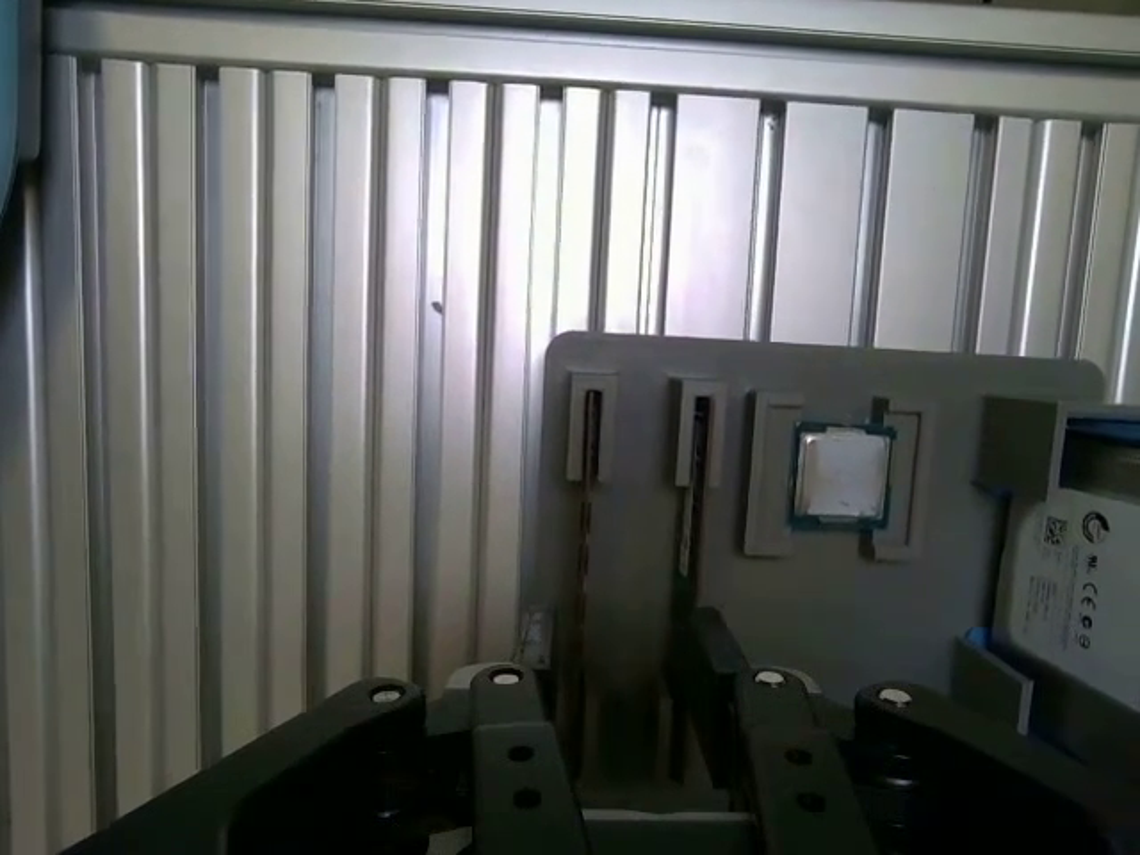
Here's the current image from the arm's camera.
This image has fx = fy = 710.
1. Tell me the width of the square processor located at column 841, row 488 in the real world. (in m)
Around 0.033 m across.
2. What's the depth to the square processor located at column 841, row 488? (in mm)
I'd estimate 246 mm.
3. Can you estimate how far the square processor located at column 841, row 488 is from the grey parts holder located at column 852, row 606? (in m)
~0.050 m
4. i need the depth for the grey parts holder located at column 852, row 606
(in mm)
Maybe 263 mm.
